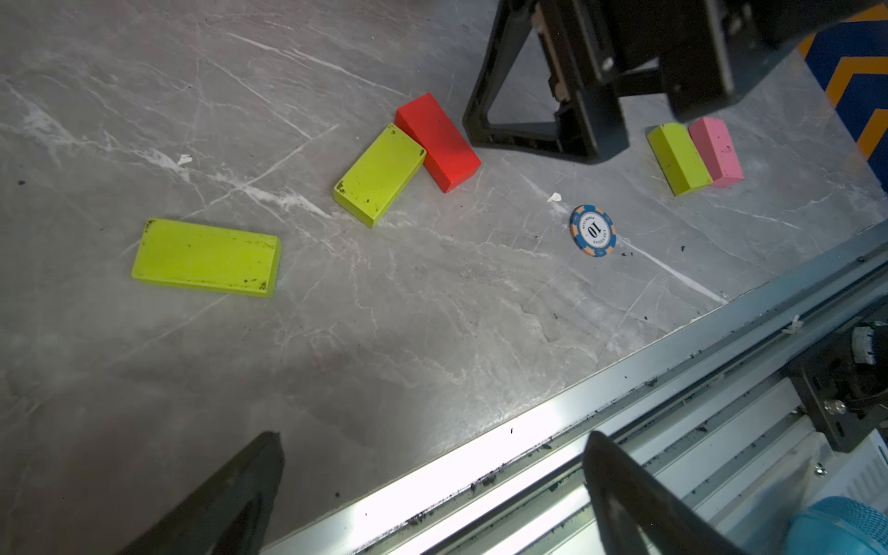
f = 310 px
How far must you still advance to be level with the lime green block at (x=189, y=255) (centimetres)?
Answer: 8.3
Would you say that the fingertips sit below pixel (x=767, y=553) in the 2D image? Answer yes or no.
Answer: no
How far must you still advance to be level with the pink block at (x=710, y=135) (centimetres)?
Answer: 24.8
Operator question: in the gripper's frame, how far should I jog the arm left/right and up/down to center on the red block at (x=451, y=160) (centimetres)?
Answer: right 1.5 / up 5.6
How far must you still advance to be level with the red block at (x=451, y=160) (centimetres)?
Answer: 15.9
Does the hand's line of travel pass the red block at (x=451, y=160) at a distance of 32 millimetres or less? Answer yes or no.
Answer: no
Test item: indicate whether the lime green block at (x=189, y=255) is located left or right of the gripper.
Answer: left
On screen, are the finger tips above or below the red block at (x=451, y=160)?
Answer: below
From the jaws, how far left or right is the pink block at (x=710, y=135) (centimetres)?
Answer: right 26.4
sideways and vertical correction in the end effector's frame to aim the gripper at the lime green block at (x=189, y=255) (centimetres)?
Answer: left 12.0 / up 2.4
